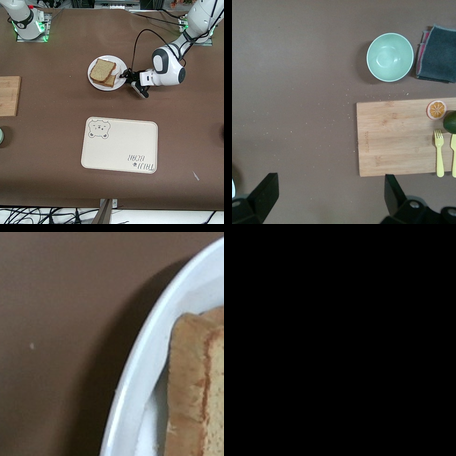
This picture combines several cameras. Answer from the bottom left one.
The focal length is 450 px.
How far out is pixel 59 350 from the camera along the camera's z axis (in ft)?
0.541

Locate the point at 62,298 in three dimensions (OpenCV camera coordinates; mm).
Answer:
(-18, -16, 165)

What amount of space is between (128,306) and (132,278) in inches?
0.50

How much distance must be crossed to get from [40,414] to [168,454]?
58 mm

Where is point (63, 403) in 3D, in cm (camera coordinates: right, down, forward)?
(-1.7, 2.2, 16.6)

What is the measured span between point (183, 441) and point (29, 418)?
0.063 metres

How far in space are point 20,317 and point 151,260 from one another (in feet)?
0.238

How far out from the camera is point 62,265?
0.541 ft

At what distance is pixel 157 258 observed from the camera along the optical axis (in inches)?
7.98

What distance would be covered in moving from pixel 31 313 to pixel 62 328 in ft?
0.044

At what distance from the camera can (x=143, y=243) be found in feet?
0.643

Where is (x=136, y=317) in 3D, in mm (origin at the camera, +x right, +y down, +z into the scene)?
(11, -11, 194)

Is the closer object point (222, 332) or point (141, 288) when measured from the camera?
point (222, 332)

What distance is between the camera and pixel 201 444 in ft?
0.574

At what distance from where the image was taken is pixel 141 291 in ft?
0.641

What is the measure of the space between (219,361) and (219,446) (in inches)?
1.47

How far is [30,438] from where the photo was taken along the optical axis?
0.156 meters

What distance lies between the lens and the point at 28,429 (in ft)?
0.511

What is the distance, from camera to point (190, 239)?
0.725 ft
